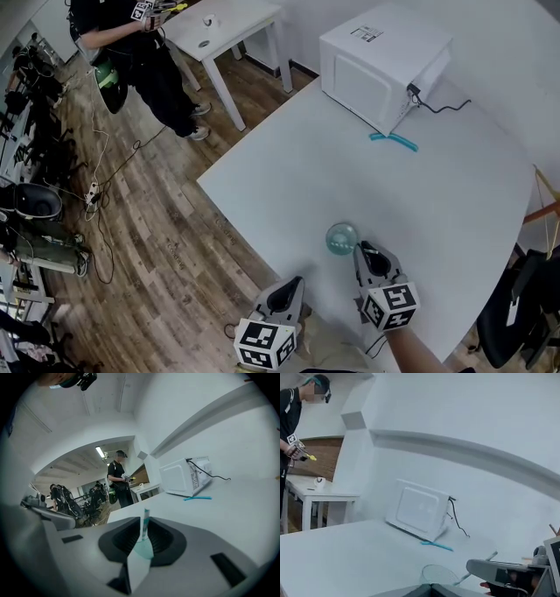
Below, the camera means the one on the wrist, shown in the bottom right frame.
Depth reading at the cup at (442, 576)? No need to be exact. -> about 8 inches
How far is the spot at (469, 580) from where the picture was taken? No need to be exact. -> about 13 inches
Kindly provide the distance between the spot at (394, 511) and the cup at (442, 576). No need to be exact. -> about 19 inches
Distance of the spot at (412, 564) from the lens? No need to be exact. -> about 14 inches
